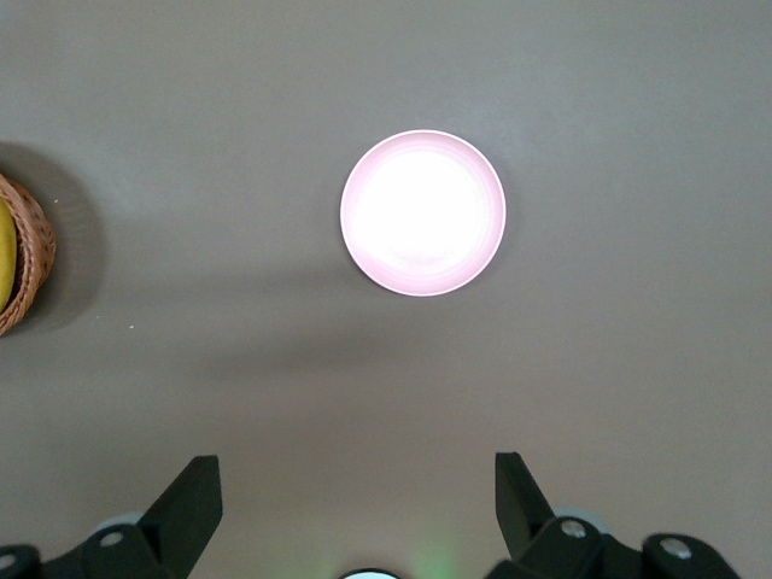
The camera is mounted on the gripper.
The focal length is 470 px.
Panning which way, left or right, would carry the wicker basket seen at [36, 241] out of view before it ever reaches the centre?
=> right
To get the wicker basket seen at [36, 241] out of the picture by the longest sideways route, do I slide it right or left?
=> right
